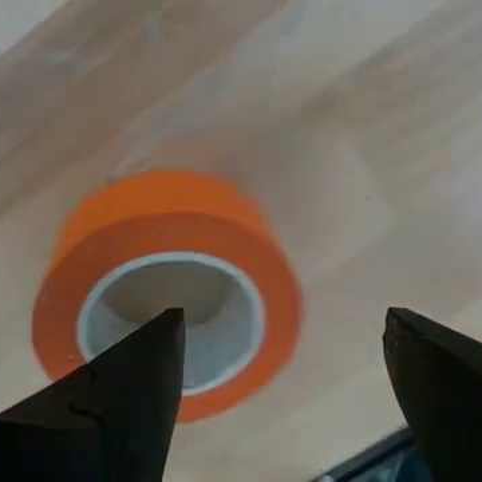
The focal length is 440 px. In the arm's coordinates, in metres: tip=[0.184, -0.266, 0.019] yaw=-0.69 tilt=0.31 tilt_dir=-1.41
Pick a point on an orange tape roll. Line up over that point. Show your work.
Orange tape roll: at (166, 233)
Going straight down, the gripper lands at: (280, 321)
Error right in the picture ≈ -0.026 m
Error up in the picture ≈ 0.030 m
Picture right, in the arm's axes = (cos(yaw), sin(yaw)) = (cos(-0.69), sin(-0.69)) = (0.771, -0.637)
Picture up, in the arm's axes = (-sin(yaw), cos(yaw)) = (0.637, 0.771)
Move = error right × picture right + error up × picture up = -0.026 × (0.771, -0.637) + 0.030 × (0.637, 0.771) = (-0.001, 0.040) m
Target = tip + move = (0.184, -0.266) + (-0.001, 0.040) = (0.183, -0.226) m
Length of the move = √((-0.001)² + 0.040²) = 0.040 m
Lined up already (within 0.02 m)? 0.040 ≥ 0.02, so no
